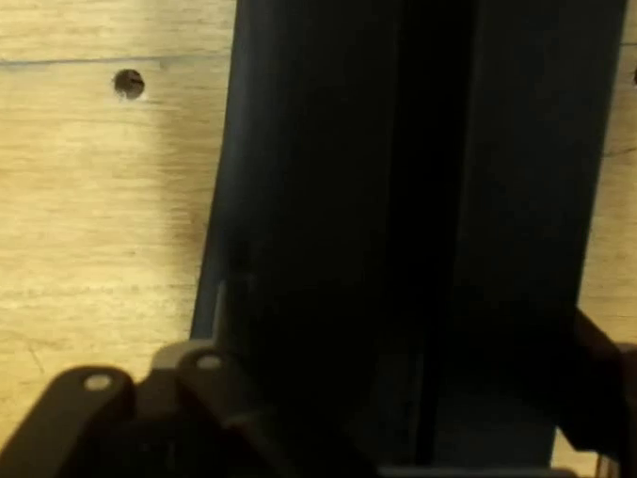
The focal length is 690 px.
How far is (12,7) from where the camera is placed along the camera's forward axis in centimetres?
20.4

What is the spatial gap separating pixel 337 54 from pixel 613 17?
47 mm

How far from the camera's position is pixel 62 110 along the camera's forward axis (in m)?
0.22

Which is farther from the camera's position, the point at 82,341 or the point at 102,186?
the point at 82,341

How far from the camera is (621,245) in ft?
0.80

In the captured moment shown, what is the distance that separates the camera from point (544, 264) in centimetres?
13.6

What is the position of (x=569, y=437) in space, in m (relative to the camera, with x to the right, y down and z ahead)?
(0.050, 0.040, 0.144)

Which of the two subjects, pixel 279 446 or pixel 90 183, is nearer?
pixel 279 446

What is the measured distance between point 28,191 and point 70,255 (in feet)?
0.09

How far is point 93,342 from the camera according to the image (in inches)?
9.75

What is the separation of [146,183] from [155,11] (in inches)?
2.18

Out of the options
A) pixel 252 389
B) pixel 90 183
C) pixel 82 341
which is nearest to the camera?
pixel 252 389

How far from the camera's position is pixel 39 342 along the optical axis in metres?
0.25

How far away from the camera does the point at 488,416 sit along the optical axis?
0.14m

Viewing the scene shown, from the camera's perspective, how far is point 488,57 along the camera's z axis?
122 millimetres

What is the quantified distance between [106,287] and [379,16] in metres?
0.16

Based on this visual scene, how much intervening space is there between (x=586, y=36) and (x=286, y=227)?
0.204 ft

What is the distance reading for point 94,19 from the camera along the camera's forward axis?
8.13 inches

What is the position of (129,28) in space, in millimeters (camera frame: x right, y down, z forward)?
(-59, -65, 208)

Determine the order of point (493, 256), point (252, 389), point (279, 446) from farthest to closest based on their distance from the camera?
1. point (493, 256)
2. point (252, 389)
3. point (279, 446)

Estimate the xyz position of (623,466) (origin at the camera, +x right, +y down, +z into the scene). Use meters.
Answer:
(0.039, 0.029, 0.094)

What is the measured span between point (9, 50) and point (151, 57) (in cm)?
4.5
